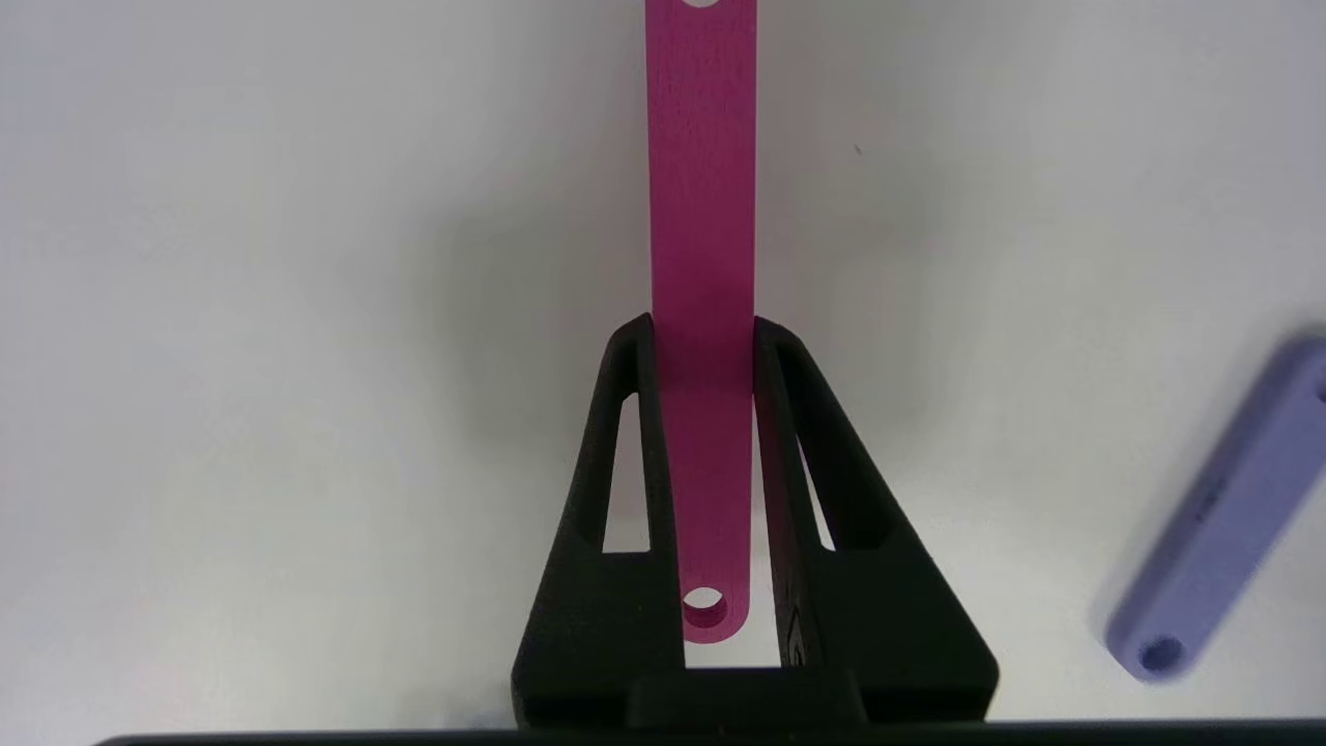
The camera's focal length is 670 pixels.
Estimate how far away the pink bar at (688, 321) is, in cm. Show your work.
Physical size ~ 1.7 cm
Endpoints: (653, 321), (753, 321)
Size in the image = 753 - 653 = 100 px
Distance from the camera = focal length * physical size / size in the image = 670 * 1.7 / 100 = 11.4 cm
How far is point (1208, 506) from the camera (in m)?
0.15
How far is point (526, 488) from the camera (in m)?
0.15
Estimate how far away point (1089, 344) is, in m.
0.15
